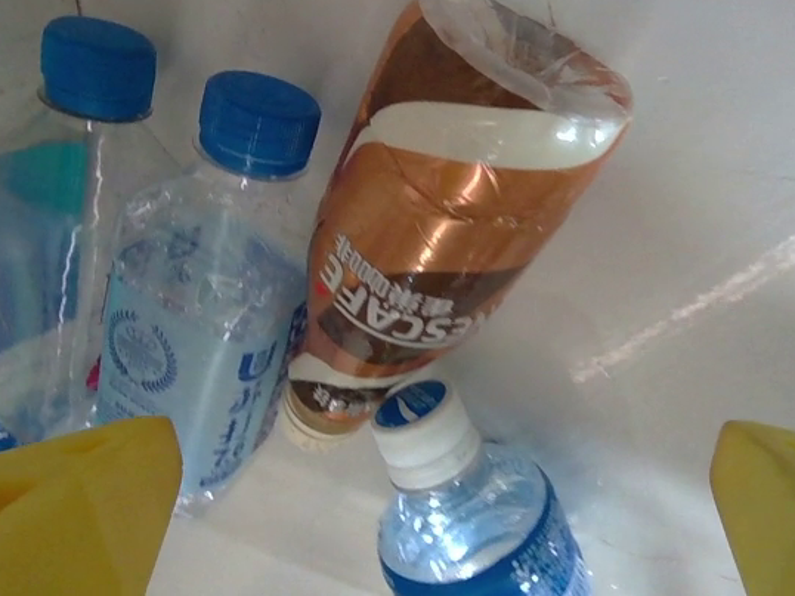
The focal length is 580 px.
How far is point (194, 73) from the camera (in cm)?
20.0
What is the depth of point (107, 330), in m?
0.183
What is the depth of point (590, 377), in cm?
19.7
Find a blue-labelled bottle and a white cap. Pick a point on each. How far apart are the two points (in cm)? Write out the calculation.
Blue-labelled bottle: at (203, 318), depth ≈ 16.5 cm
White cap: at (427, 434), depth ≈ 17.4 cm
Offset in the image plane ≈ 7.3 cm
Depth offset = 17.4 - 16.5 = 0.9 cm
Total distance = sqrt(offset in the image plane^2 + depth offset^2) = sqrt(7.3^2 + 0.9^2) = 7.4 cm
